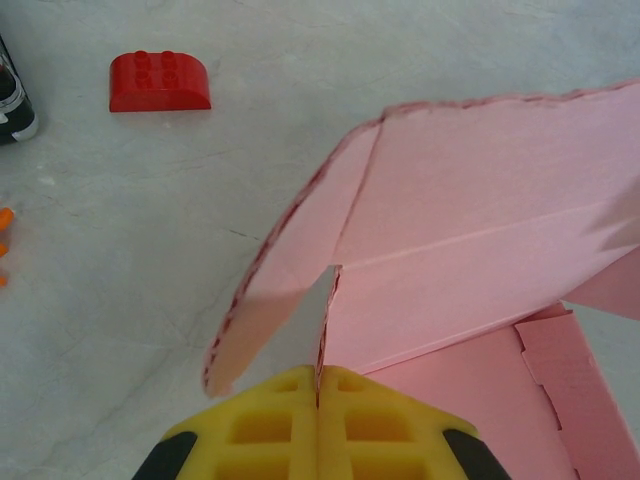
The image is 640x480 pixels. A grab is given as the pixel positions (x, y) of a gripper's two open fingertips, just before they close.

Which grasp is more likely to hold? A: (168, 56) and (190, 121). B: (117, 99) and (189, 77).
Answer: A

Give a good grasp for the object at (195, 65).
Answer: [[169, 132], [170, 46]]

